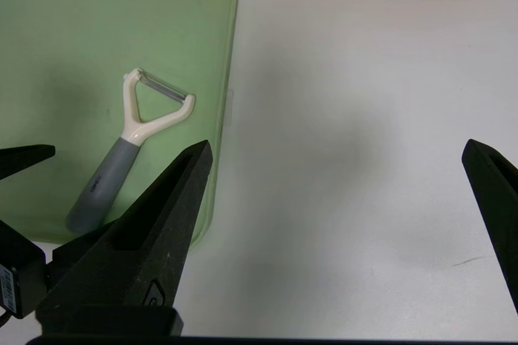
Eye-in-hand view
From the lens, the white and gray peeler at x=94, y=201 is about 26 centimetres away.
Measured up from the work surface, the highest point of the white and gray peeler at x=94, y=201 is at 2 centimetres.
